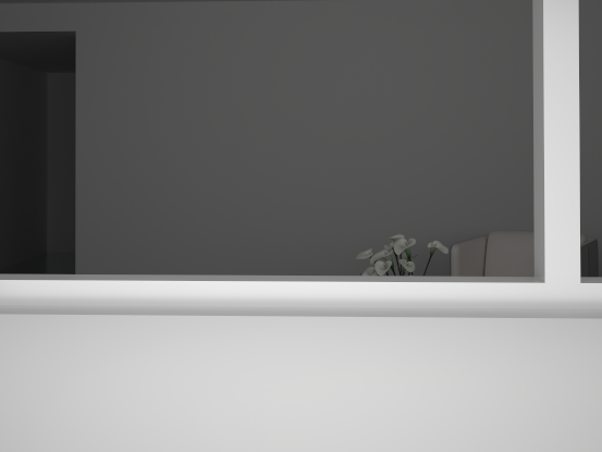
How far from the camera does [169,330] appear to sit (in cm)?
258

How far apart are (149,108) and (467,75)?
264cm

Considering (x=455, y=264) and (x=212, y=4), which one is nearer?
(x=455, y=264)

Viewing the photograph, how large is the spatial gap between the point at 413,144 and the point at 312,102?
2.92ft

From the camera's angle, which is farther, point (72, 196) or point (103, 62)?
point (72, 196)

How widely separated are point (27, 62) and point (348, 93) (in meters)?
4.44

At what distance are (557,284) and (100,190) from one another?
243 inches

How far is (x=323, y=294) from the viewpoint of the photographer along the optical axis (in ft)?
7.38

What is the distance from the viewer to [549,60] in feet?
7.21

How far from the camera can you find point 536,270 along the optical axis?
7.63 feet

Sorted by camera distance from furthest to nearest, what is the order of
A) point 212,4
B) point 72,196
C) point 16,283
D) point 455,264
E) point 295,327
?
point 72,196, point 212,4, point 455,264, point 295,327, point 16,283

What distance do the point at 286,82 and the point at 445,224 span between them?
175 centimetres

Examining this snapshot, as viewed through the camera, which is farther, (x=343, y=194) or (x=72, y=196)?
(x=72, y=196)

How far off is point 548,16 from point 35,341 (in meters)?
1.56

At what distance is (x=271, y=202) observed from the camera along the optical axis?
26.0 feet

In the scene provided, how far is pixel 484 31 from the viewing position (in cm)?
779

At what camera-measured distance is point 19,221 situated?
10.9 m

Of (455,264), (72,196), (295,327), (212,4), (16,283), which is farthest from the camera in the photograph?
(72,196)

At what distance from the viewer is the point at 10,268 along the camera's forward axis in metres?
10.3

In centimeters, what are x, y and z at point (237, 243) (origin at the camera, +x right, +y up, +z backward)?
(-52, -14, -796)

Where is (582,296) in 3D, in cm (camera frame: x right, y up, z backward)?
(64, -16, -224)

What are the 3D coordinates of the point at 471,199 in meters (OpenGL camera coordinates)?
(1.39, 0.22, -7.89)

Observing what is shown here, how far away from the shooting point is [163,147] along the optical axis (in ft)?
26.0
